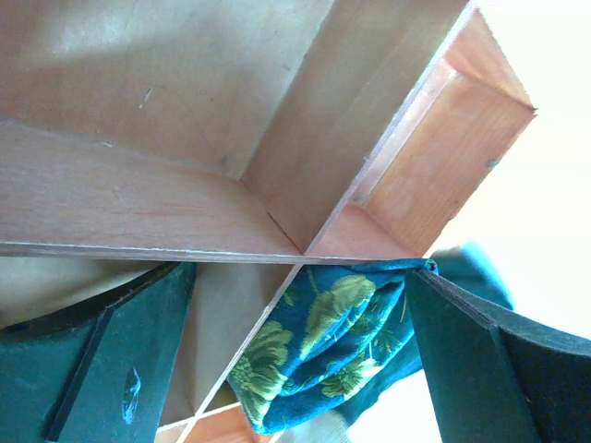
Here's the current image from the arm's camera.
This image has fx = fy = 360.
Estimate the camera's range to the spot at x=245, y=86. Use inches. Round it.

5 in

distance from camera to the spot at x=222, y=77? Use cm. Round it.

11 cm

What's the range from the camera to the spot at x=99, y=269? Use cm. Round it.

13 cm

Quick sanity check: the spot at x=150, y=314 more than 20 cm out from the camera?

no

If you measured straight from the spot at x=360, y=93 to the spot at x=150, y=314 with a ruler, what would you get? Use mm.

91 mm

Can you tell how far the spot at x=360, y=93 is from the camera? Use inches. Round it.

4 in

